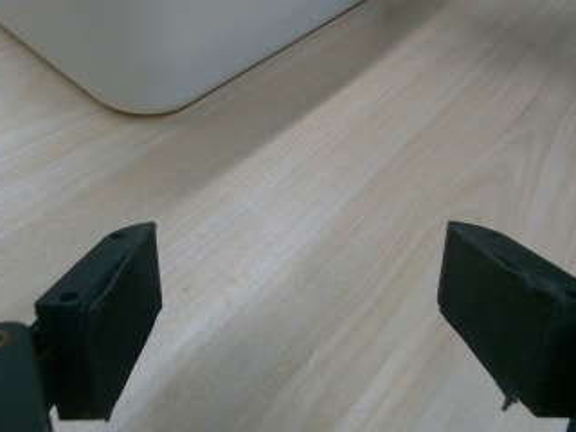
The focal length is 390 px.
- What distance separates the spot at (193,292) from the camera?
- 13.9 cm
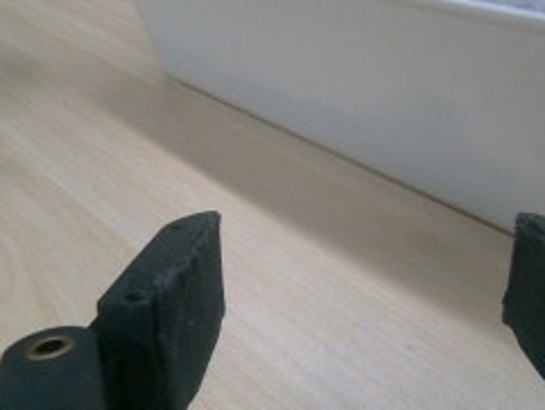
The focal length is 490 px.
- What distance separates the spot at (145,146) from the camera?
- 26.2 cm
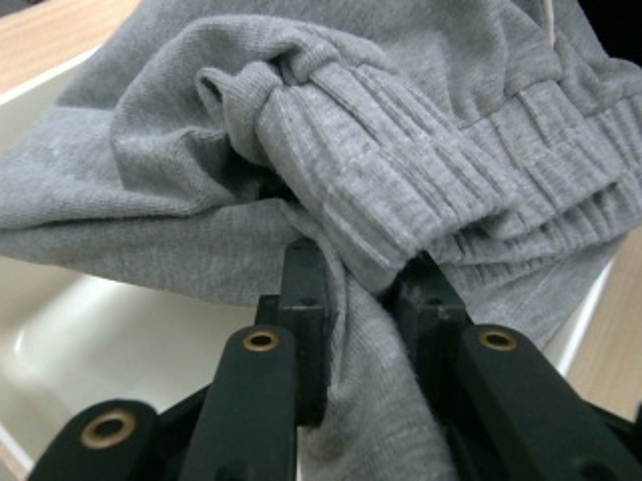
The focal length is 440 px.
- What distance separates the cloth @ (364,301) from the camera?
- 9.1 cm
